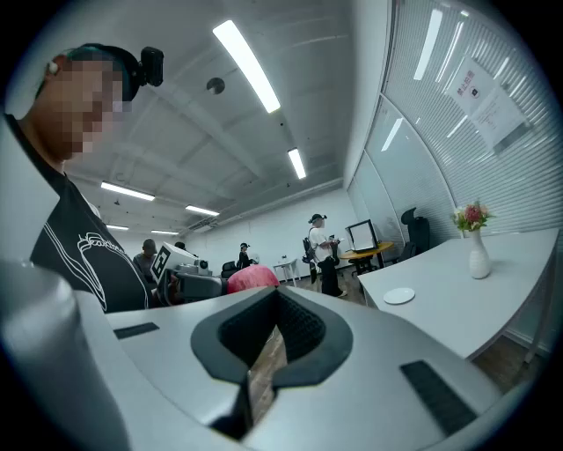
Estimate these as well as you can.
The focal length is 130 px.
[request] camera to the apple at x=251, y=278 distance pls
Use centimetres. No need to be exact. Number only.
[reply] 15
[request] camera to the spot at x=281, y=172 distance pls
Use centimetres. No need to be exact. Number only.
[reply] 449
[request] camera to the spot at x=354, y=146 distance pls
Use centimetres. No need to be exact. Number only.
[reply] 225
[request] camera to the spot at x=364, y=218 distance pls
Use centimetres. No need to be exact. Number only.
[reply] 318
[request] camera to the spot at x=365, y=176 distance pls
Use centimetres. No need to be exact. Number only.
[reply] 240
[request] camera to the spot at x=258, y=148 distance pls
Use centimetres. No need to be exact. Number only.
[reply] 327
